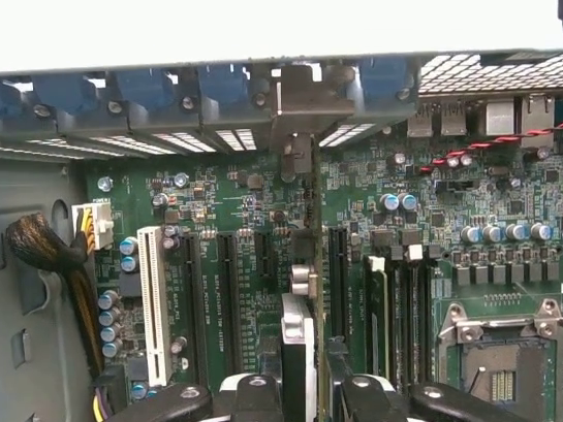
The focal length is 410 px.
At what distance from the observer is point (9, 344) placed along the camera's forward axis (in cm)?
16.2

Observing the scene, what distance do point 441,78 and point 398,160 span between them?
0.061 meters

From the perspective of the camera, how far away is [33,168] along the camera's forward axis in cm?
18.4

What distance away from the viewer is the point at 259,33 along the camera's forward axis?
2.88 inches

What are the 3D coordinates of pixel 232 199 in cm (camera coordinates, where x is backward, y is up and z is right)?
(-22.5, 0.6, -2.7)

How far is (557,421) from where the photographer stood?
23.9cm

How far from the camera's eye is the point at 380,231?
0.741ft

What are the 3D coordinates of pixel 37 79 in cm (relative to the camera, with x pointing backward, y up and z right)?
(-9.8, 3.2, -5.9)

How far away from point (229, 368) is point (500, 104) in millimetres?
200

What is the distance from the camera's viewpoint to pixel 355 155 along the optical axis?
226mm

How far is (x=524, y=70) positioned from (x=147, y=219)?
190 mm

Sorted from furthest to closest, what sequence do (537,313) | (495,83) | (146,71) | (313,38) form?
(537,313) > (495,83) > (146,71) > (313,38)

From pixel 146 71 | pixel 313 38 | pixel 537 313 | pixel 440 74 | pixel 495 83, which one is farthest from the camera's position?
pixel 537 313

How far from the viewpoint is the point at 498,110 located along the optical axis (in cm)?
19.9

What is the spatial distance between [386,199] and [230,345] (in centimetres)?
11.9

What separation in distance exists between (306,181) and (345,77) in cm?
11.4

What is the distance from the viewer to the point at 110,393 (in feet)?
0.681

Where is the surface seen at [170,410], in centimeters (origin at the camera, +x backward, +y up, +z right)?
(-9.0, -4.5, -2.5)

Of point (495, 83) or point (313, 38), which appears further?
point (495, 83)

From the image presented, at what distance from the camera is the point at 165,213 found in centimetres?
22.3

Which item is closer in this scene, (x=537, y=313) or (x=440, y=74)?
(x=440, y=74)

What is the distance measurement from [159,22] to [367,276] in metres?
0.183

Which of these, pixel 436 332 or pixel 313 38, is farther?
pixel 436 332
